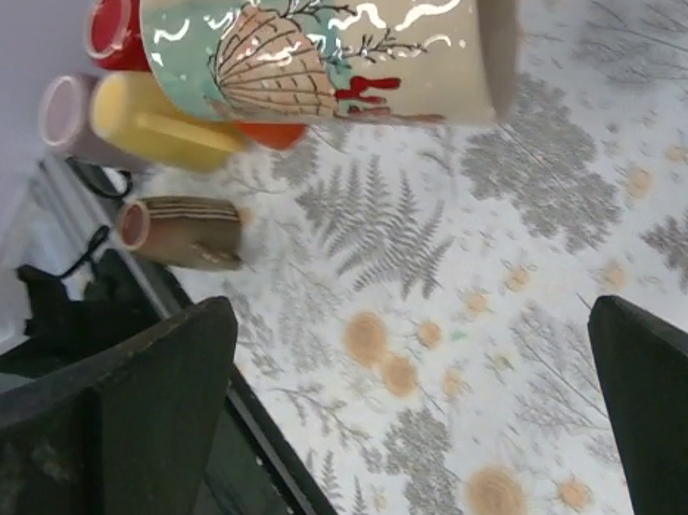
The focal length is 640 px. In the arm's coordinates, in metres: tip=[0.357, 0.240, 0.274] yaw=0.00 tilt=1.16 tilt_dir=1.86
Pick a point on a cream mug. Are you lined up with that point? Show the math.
Cream mug: pixel (369, 37)
Where the gripper would land if lowered vertically: (665, 337)
Offset right in the image ≈ -0.041 m
Offset up in the image ≈ 0.096 m
Image right, in the arm's axes = (cos(yaw), sin(yaw)) = (cos(0.00), sin(0.00)) = (1.000, 0.000)
Image up, in the arm's axes = (-sin(yaw), cos(yaw)) = (0.000, 1.000)
Move = offset right × image right + offset up × image up = -0.041 × (1.000, 0.000) + 0.096 × (0.000, 1.000) = (-0.041, 0.096) m
Goal = tip + move = (0.357, 0.240) + (-0.041, 0.096) = (0.316, 0.336) m
Length of the move = √((-0.041)² + 0.096²) = 0.104 m
Lined up (within 0.02 m)? 0.104 ≥ 0.02, so no
